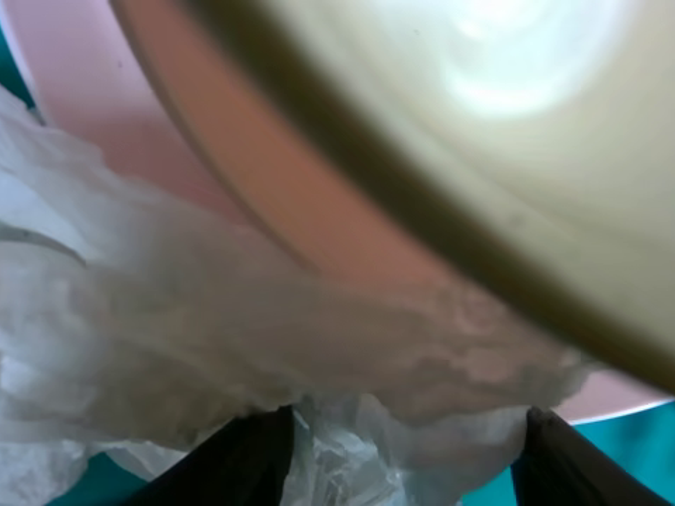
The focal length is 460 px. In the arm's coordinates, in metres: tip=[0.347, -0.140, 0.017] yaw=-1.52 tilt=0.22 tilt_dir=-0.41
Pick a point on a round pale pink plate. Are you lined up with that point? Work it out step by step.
Round pale pink plate: at (96, 99)
Spot straight below the gripper: (397, 415)
Offset right in the picture ≈ -0.051 m
Offset up in the picture ≈ 0.063 m
Picture right, in the arm's axes = (cos(yaw), sin(yaw)) = (cos(-1.52), sin(-1.52)) = (0.051, -0.999)
Picture up, in the arm's axes = (-sin(yaw), cos(yaw)) = (0.999, 0.051)
Move = offset right × picture right + offset up × picture up = -0.051 × (0.051, -0.999) + 0.063 × (0.999, 0.051) = (0.060, 0.054) m
Goal = tip + move = (0.347, -0.140) + (0.060, 0.054) = (0.407, -0.086) m
Length of the move = √(0.060² + 0.054²) = 0.081 m
Lined up (within 0.02 m)? 0.081 ≥ 0.02, so no
